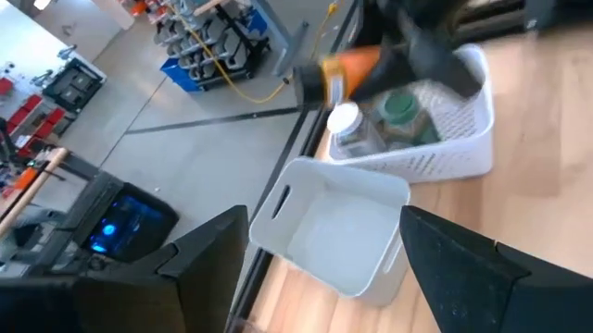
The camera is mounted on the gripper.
What three-part shift, in the hand's frame, reaches the green-lidded jar at <399, 105>? right 10.5 cm, then up 0.6 cm, then forward 25.4 cm
find the forward offset of the grey bin at <323, 227> from the fingertips along the gripper's pointing direction about 29.3 cm
depth of the white-lidded jar at <345, 120> about 38.1 cm
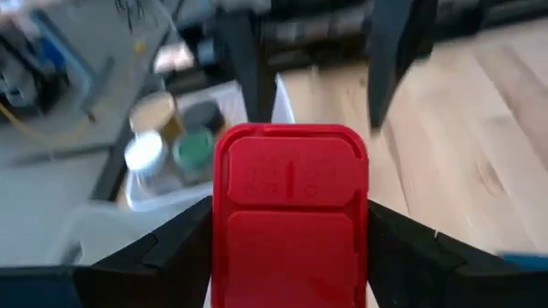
depth of the red-lidded box at <290, 220> about 8.5 cm
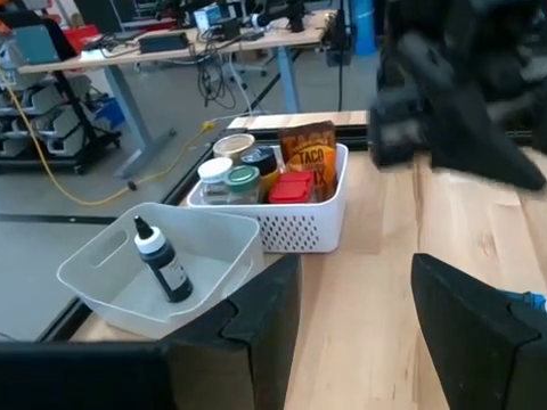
depth of the white bin at <288, 228> about 45.2 cm
